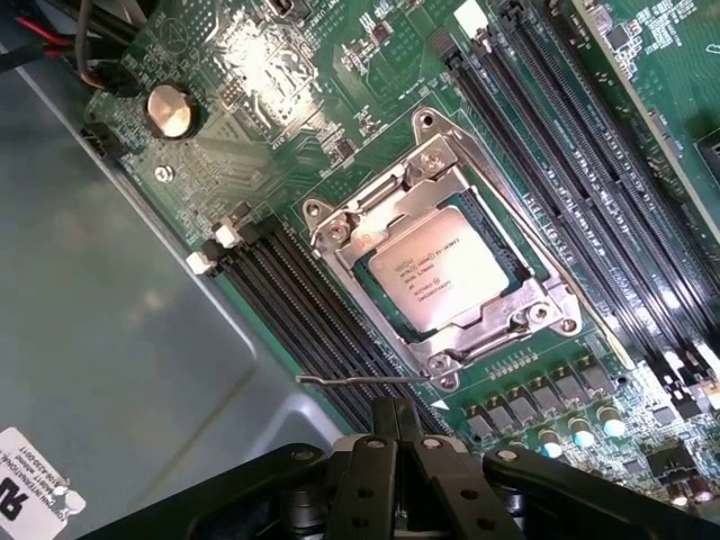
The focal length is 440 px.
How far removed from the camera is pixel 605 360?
0.172 m

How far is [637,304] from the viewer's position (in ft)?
0.523

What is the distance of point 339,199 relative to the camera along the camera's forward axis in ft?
0.580

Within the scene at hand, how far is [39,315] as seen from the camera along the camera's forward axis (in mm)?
140

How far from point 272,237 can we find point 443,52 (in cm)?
9.7

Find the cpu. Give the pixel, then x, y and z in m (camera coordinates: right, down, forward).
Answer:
(449, 269), at (0.034, -0.002, 0.167)

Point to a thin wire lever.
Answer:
(350, 381)

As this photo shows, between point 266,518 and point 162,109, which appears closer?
point 266,518

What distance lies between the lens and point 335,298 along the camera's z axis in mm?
192

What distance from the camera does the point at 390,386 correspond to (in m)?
0.201

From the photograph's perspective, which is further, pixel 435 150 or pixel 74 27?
pixel 74 27

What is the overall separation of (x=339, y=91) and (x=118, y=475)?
0.147 m

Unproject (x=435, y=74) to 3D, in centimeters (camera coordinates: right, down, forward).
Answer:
(2.6, -6.8, 15.0)

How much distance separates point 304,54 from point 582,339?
15.0 cm

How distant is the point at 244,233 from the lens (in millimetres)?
171

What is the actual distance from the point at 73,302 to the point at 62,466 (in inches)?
2.16

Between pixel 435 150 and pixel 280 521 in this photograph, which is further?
pixel 435 150

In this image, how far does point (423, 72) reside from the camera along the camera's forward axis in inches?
5.95

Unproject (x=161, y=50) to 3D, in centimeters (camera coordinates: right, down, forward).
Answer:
(-7.8, -8.9, 17.3)
